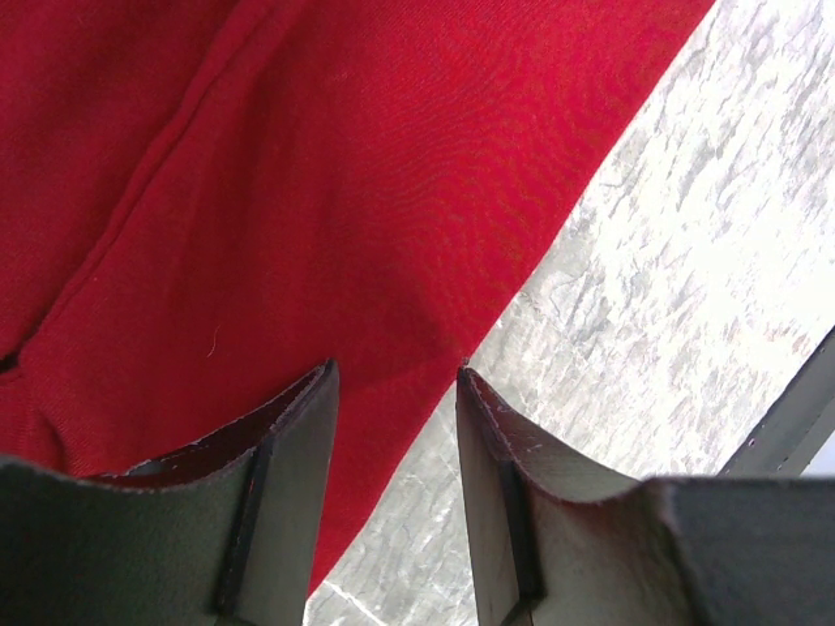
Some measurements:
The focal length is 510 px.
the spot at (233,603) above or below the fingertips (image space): Below.
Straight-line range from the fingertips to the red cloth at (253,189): 6.4 centimetres.
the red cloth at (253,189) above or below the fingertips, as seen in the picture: Above.
